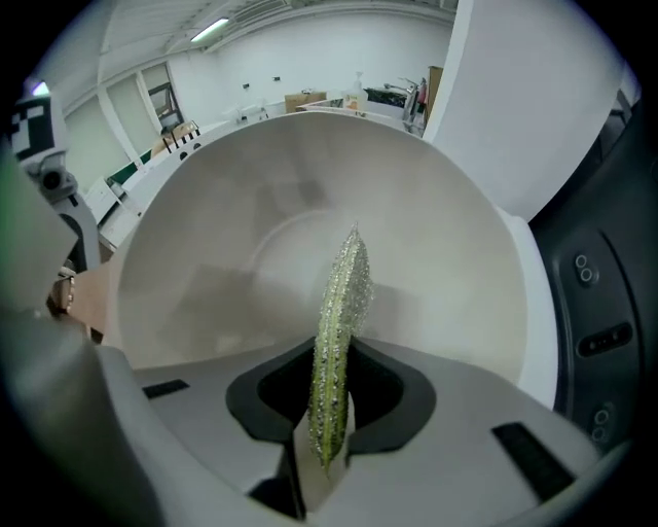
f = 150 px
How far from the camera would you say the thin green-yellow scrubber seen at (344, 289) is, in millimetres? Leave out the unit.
92

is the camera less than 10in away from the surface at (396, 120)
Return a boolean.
false

